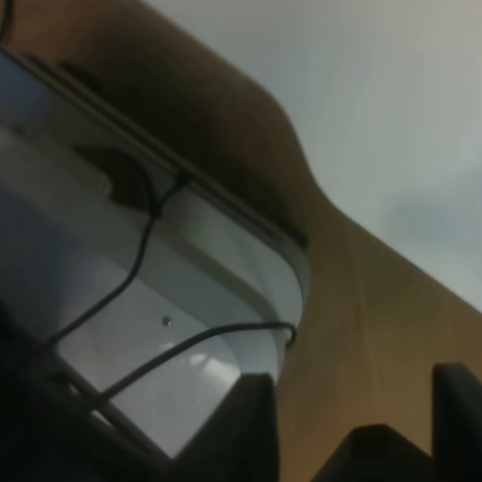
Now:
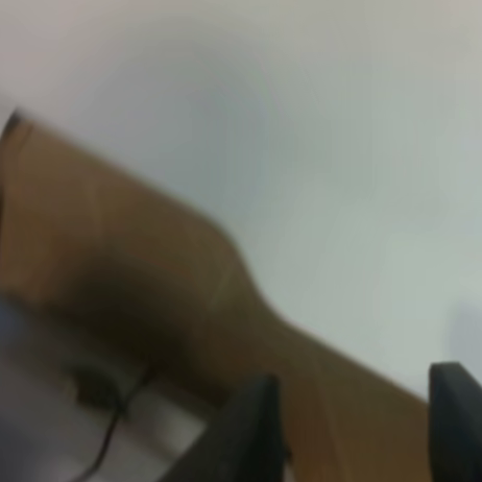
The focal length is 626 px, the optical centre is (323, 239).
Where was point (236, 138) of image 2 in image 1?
[298, 15]
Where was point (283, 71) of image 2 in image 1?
out of view
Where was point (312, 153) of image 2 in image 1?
[384, 44]
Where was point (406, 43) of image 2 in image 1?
out of view
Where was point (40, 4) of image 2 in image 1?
out of view
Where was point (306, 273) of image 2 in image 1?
[361, 183]
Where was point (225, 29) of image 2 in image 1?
out of view
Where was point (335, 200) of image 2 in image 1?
[403, 104]
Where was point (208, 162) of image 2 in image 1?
[264, 42]
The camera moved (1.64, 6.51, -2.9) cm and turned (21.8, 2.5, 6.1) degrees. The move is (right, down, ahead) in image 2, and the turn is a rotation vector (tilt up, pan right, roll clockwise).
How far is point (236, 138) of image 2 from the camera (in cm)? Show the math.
Match in image 1: (298, 15)
Lens distortion: small
Without the rotation = (298, 15) rotated by (-21.8, -2.5, -6.1) degrees = (262, 266)
Disparity in y = 266 − 138 = 128 px
Pixels from centre = 266 − 239 = 27 px
Depth = (focal length × move down − pixels from centre × move ahead) ÷ disparity = (626 × 6.51 − 27 × (-2.9)) ÷ 128 = (4075.26 − (-78.3)) ÷ 128 = 4153.56 ÷ 128 = 32.4 cm
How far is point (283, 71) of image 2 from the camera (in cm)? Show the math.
Match in image 1: out of view, so can't triangulate
Depth by eye ≈ 32.2 cm
